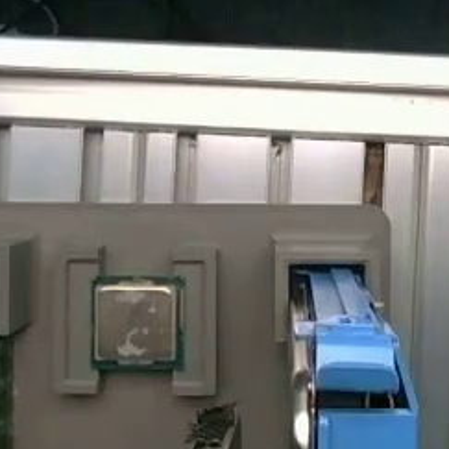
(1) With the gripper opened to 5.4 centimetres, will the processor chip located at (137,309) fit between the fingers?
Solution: yes
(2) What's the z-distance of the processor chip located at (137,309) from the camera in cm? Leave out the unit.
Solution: 28.9
